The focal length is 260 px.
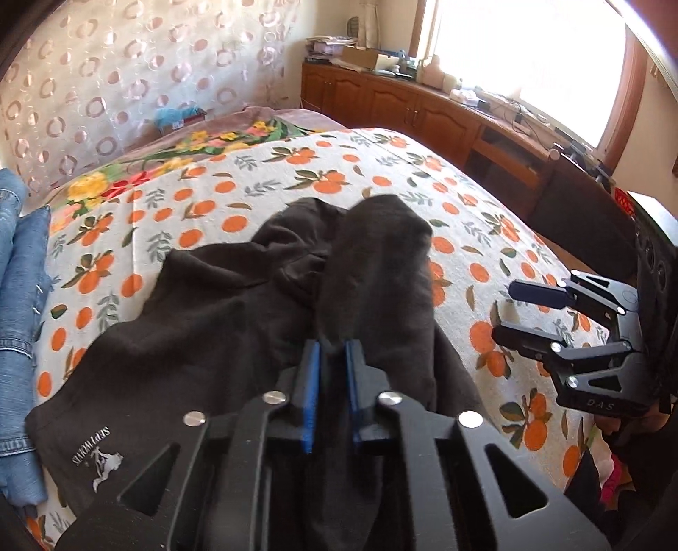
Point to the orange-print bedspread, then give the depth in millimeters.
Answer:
(348, 170), 274 millimeters

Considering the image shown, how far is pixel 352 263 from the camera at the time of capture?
14.0cm

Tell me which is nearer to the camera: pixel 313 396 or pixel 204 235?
pixel 313 396

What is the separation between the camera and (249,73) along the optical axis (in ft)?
4.453

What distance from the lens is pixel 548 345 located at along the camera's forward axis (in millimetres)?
121

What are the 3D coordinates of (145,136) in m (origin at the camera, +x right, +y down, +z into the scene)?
(-1.282, -1.024, 1.239)

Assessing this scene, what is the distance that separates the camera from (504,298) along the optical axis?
190 mm

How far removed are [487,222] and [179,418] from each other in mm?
327

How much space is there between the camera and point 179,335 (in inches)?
5.02

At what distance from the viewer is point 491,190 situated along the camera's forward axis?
3.566 feet

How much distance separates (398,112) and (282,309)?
1538 millimetres

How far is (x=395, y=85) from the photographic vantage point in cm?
114.8

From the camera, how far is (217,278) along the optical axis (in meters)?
0.150

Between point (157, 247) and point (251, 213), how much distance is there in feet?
0.288

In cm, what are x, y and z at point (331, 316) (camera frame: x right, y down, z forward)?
(-0.1, 1.5, 12.9)

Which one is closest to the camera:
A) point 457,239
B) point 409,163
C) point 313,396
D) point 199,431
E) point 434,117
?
point 199,431

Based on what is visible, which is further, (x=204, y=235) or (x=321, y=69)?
(x=321, y=69)

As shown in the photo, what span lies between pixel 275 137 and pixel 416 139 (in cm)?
80.4
